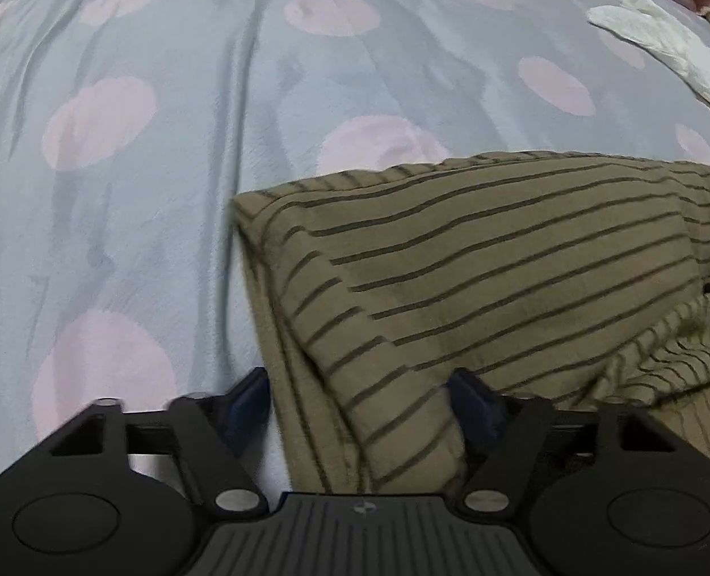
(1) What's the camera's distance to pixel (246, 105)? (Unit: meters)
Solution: 0.201
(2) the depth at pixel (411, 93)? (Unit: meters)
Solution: 0.227
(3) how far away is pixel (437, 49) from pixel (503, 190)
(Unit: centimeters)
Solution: 15.8
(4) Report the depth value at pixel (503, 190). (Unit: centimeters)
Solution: 15.9
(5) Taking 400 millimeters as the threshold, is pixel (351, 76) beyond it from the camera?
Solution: no
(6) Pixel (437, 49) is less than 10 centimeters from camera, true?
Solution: no
